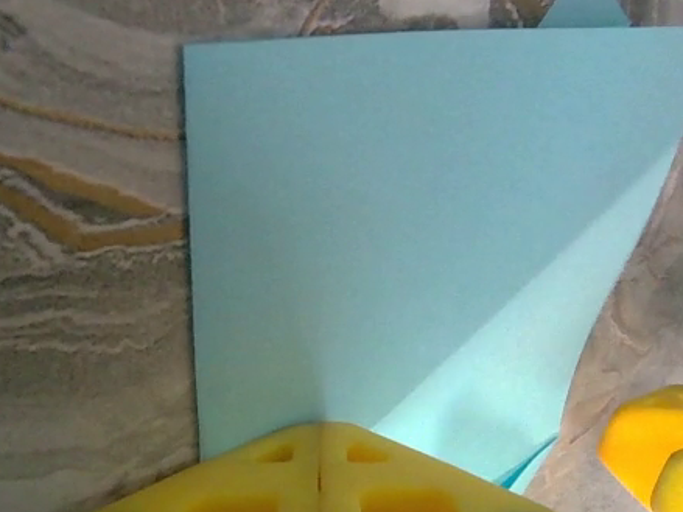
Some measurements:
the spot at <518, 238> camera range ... 11 centimetres
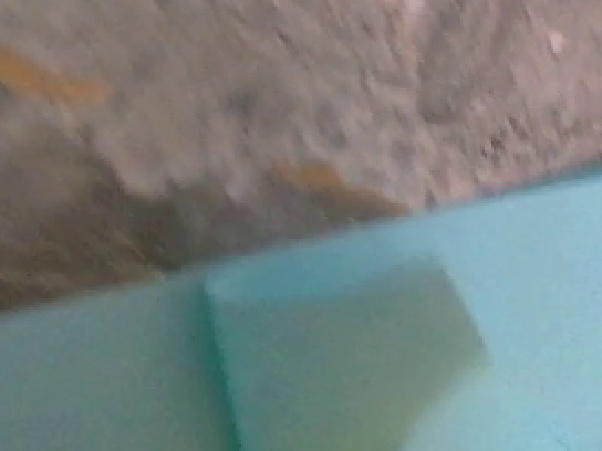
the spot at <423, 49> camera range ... 8 centimetres
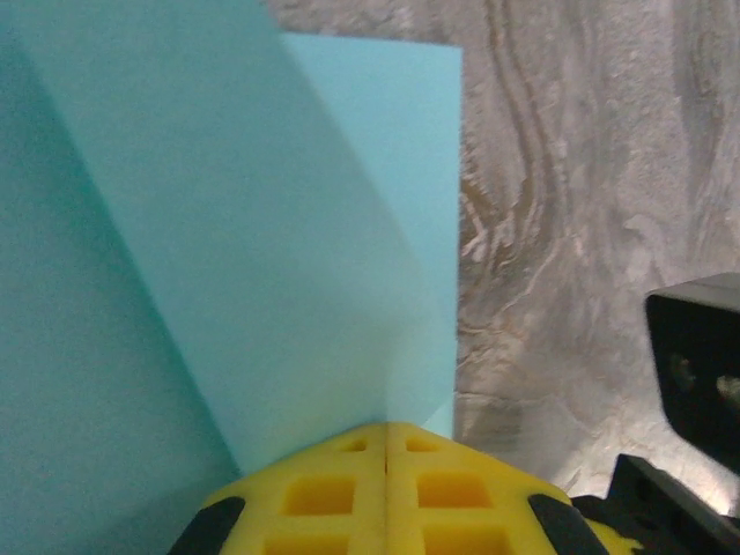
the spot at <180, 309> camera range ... 6 centimetres
